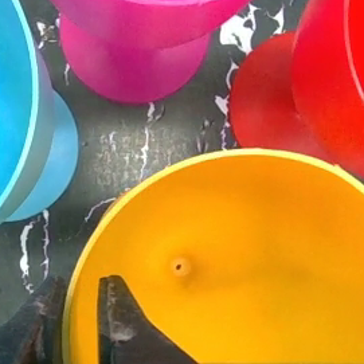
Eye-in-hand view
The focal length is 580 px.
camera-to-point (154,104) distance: 29 centimeters
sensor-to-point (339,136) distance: 16 centimeters
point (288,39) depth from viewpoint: 30 centimeters
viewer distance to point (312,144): 30 centimeters
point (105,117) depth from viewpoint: 29 centimeters
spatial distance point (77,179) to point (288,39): 12 centimeters
